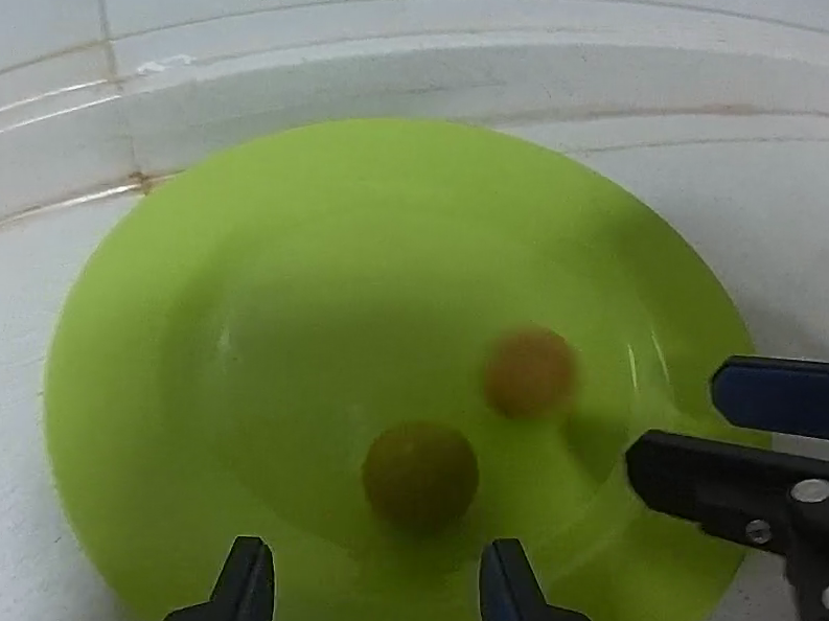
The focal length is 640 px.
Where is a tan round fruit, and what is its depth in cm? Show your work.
Position in the image: (421, 468)
Endpoints: (362, 477), (478, 477)
Apparent size = 478 - 362 = 116 px
Physical size ~ 2.9 cm
Distance = focal length * physical size / apparent size = 640 * 2.9 / 116 = 16.0 cm
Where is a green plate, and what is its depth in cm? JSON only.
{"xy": [317, 290], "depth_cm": 20.9}
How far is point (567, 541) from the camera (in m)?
0.161
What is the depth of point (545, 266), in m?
0.220
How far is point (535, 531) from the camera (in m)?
0.166
